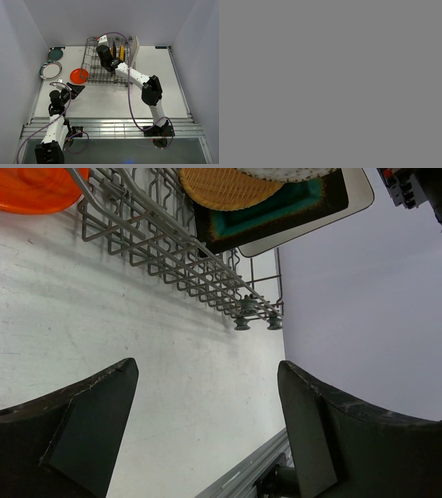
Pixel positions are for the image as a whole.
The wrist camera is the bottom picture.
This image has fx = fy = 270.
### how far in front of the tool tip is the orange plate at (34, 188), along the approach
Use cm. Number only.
12.3

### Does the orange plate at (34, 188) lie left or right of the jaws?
left

